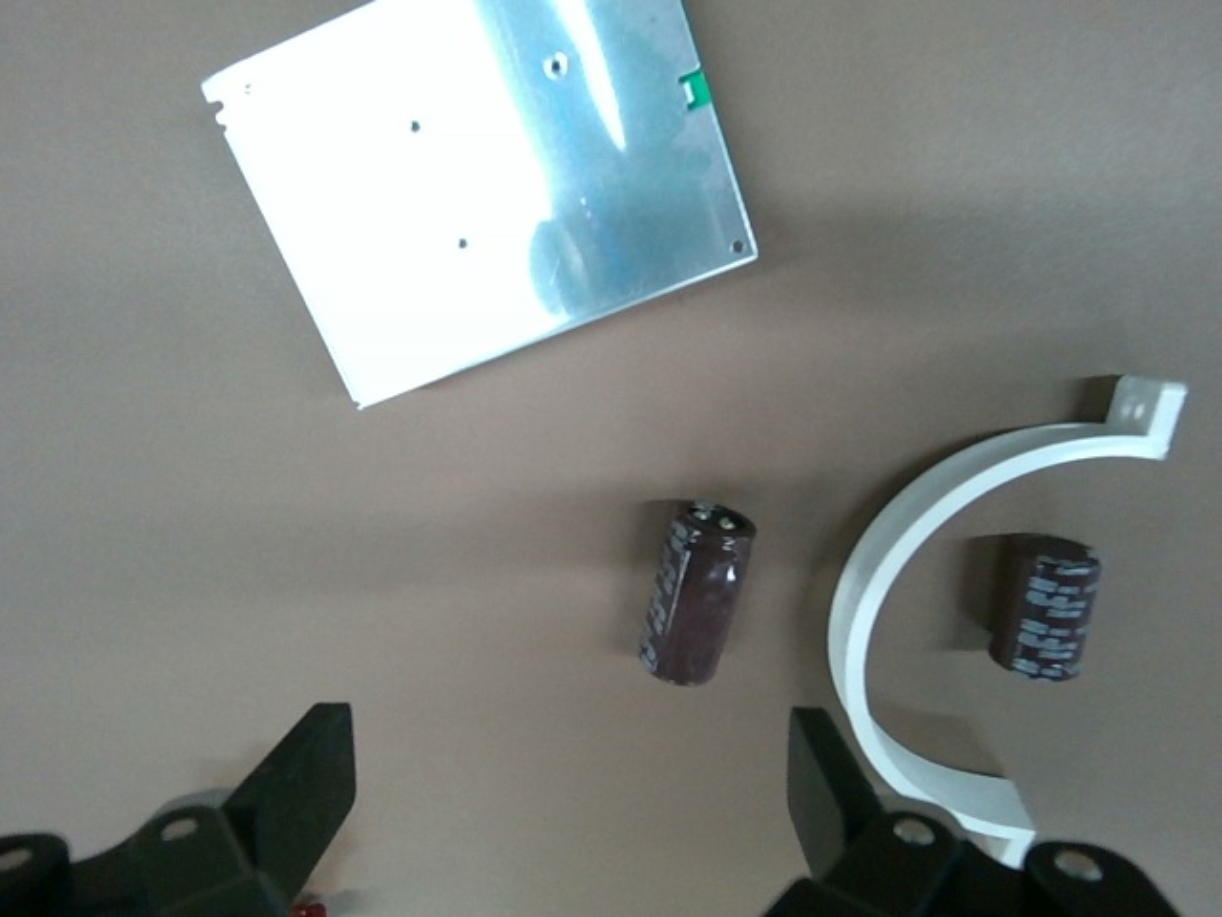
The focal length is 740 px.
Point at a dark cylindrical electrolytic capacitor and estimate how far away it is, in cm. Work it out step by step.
Pixel: (707, 553)
Edges: (673, 683), (718, 505)
Size in pixels = sqrt((718 - 673)^2 + (683 - 505)^2) = 184 px
Physical size ≈ 6.6 cm
Depth = focal length * physical size / size in pixels = 740 * 6.6 / 184 = 26.5 cm
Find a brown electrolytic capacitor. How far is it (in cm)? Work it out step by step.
Pixel: (1041, 625)
Edges: (1031, 676), (1060, 540)
Size in pixels = sqrt((1060 - 1031)^2 + (676 - 540)^2) = 139 px
Physical size ≈ 5.0 cm
Depth = focal length * physical size / size in pixels = 740 * 5.0 / 139 = 26.6 cm
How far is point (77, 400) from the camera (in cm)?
26.8
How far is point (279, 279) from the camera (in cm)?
25.4
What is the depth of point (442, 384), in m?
0.26
